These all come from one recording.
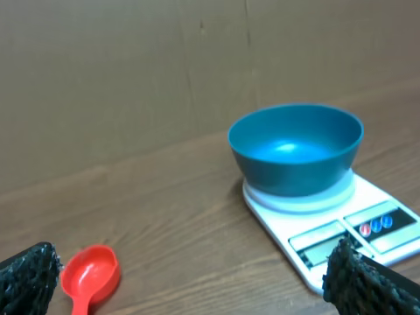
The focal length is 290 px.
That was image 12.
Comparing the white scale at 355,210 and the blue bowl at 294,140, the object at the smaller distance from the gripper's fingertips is the white scale.
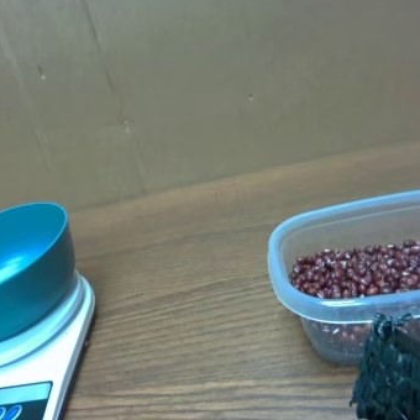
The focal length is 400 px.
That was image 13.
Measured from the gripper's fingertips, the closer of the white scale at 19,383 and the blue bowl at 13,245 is the white scale.
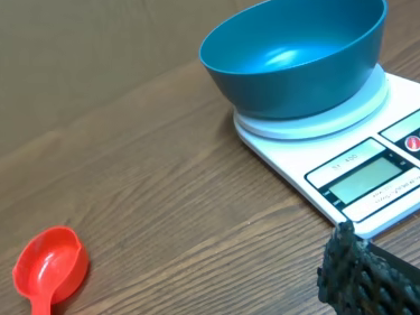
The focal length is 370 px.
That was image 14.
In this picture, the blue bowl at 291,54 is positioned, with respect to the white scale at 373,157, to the left.
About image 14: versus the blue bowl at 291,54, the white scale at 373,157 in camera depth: closer
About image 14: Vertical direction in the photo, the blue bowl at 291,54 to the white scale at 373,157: down.
